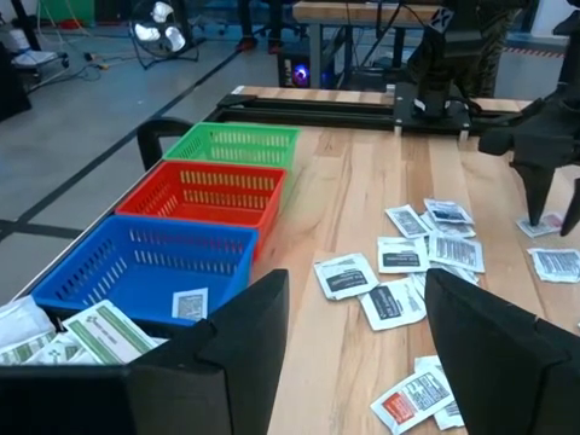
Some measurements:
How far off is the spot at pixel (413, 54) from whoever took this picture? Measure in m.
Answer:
Approximately 0.606 metres.
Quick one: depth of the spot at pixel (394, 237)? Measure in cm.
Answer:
I'd say 42.7 centimetres.
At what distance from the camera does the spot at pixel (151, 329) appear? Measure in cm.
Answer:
Depth: 28.7 centimetres.
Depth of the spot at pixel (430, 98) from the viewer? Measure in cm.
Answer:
Roughly 61.0 centimetres.
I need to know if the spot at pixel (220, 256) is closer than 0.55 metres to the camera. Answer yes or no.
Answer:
Yes.
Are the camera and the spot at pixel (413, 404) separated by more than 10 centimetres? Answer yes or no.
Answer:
Yes.
